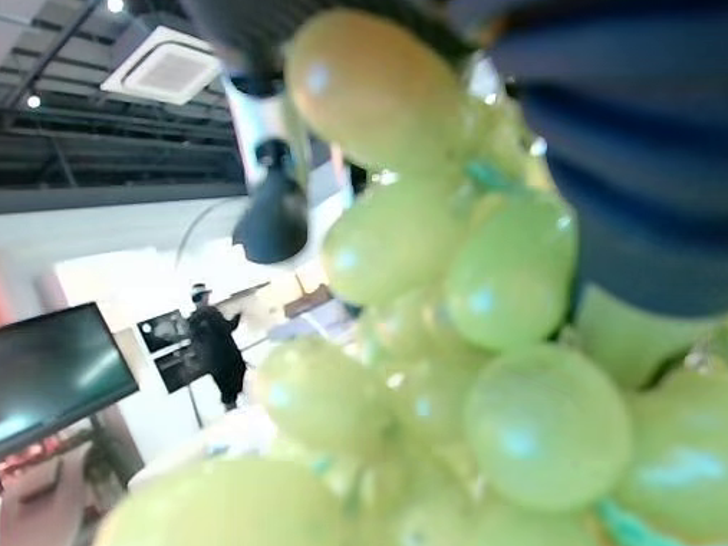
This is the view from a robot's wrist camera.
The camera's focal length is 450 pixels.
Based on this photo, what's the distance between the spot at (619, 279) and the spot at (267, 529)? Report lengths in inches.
The estimated distance from the spot at (267, 529) to the spot at (619, 279) is 2.6 inches.

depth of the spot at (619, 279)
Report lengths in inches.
The spot at (619, 279) sits 2.4 inches from the camera.

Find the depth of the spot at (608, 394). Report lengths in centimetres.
Measured from the camera, the spot at (608, 394) is 7.1 centimetres away.

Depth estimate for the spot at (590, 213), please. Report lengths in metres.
The distance from the camera to the spot at (590, 213) is 0.056 metres.

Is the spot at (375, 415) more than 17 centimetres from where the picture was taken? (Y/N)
N

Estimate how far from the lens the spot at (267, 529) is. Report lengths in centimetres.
The estimated depth of the spot at (267, 529) from the camera is 7.2 centimetres.

